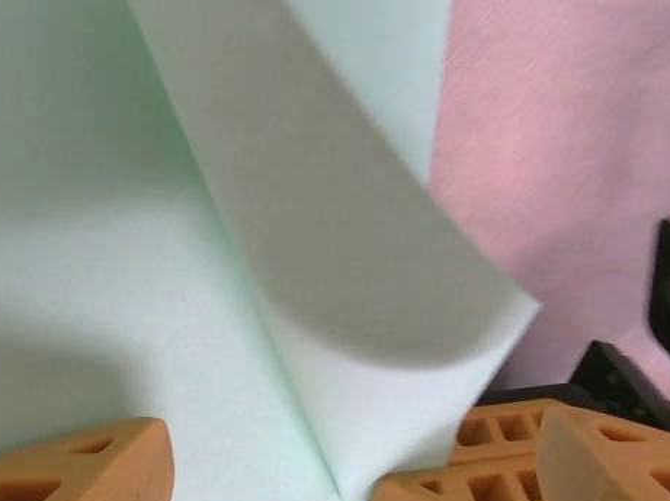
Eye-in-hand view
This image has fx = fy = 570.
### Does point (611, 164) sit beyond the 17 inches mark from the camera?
nope

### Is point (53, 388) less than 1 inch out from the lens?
nope

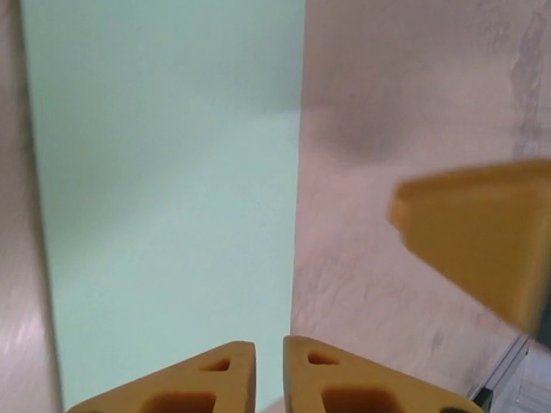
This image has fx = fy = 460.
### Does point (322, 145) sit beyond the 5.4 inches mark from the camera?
yep

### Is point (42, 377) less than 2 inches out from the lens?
nope

